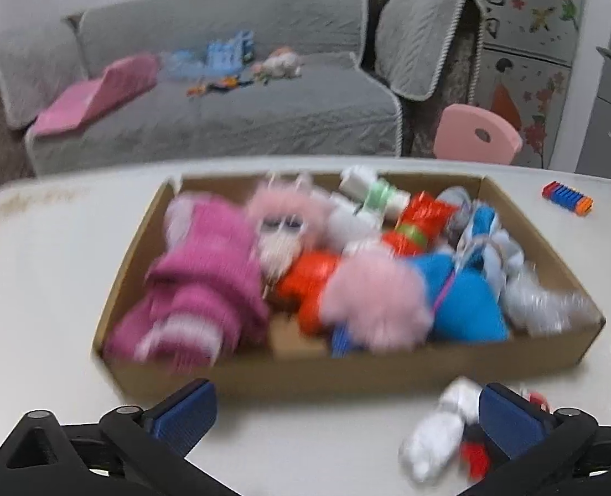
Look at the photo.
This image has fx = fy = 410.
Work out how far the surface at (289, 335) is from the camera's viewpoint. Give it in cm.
It's about 27.8 centimetres away.

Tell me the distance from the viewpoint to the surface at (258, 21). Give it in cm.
It's about 139.3 centimetres away.

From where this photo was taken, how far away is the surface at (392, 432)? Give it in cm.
It's 21.9 centimetres away.

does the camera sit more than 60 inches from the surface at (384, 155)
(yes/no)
no

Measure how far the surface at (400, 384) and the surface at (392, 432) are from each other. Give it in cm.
Estimated: 3.0 centimetres.

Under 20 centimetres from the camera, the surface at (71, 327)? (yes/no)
no

